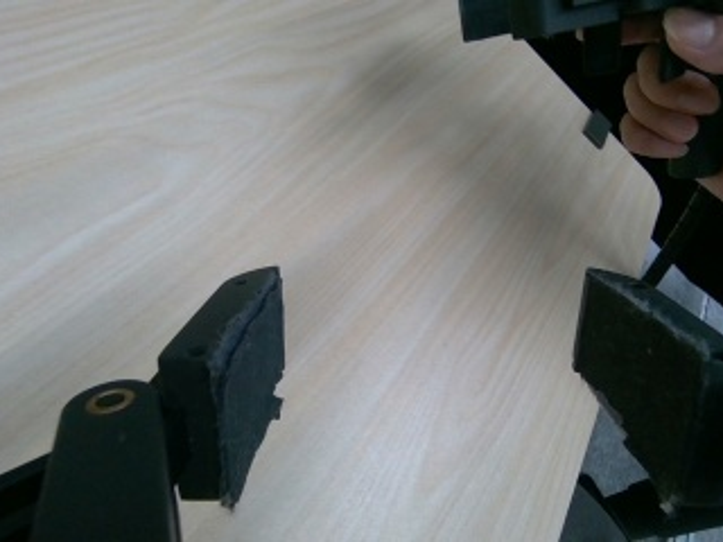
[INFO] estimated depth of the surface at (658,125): 23.6 centimeters
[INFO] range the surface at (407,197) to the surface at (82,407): 21.3 centimeters
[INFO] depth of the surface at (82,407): 6.6 centimeters
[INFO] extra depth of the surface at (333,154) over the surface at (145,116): 4.1 centimeters
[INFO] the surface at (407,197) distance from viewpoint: 26.2 centimeters
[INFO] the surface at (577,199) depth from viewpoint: 34.2 centimeters
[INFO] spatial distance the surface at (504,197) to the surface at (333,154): 11.7 centimeters
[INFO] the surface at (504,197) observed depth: 30.3 centimeters
